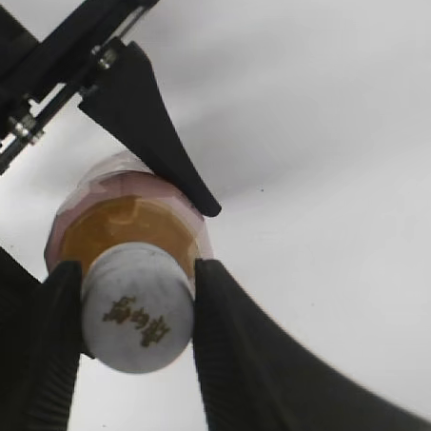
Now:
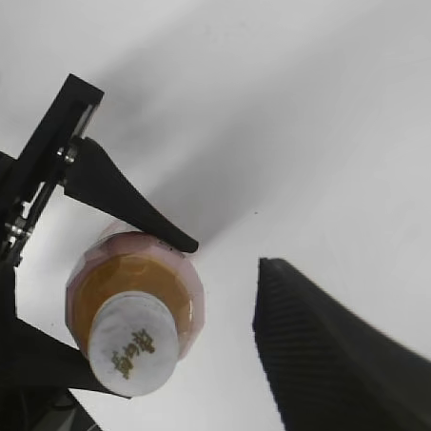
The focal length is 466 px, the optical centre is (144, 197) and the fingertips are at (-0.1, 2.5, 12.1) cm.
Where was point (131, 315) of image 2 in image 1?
[147, 273]
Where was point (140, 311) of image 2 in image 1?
[157, 271]
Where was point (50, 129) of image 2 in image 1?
[88, 20]
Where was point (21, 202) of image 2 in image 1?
[29, 99]
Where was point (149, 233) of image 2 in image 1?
[170, 181]
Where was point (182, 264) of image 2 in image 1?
[200, 228]
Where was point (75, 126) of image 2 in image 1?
[118, 26]
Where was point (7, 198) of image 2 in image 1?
[20, 86]
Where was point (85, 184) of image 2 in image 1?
[114, 100]
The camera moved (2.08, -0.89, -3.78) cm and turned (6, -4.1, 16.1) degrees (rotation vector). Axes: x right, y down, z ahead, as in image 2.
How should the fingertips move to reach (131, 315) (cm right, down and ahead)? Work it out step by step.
In image 1: (147, 273)
Lens distortion: small
With the camera's turn undone = (147, 273) rotated by (-6, 4.1, -16.1) degrees = (209, 315)
Shift in x = 209 - 131 = 78 px
Pixels from centre = 209 - 144 = 65 px
Depth = (focal length · move right - pixels from centre · move ahead) / shift = (466 · 2.08 - 65 · (-3.78)) / 78 = (969.28 - (-245.7)) / 78 = 1214.98 / 78 = 15.6 cm
Right of the camera = (x - centre x) · depth / focal length = (131 - 144) · 15.6 / 466 = -0.4 cm
Down from the camera = (y - centre y) · depth / focal length = (315 - 197) · 15.6 / 466 = 4.0 cm
Offset = (right, down, depth) - fingertips = (-0.4, 4.0, 15.6) - (-0.1, 2.5, 12.1) = (-0.3, 1.5, 3.5) cm
Between the fingers? no
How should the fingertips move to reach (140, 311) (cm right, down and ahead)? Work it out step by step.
In image 1: (157, 271)
Lens distortion: small
With the camera's turn undone = (157, 271) rotated by (-6, 4.1, -16.1) degrees = (218, 311)
Shift in x = 218 - 140 = 78 px
Pixels from centre = 218 - 144 = 74 px
Depth = (focal length · move right - pixels from centre · move ahead) / shift = (466 · 2.08 - 74 · (-3.78)) / 78 = (969.28 - (-279.72)) / 78 = 1249 / 78 = 16.0 cm
Right of the camera = (x - centre x) · depth / focal length = (140 - 144) · 16.0 / 466 = -0.1 cm
Down from the camera = (y - centre y) · depth / focal length = (311 - 197) · 16.0 / 466 = 3.9 cm
Offset = (right, down, depth) - fingertips = (-0.1, 3.9, 16.0) - (-0.1, 2.5, 12.1) = (0.0, 1.4, 3.9) cm
Between the fingers? no
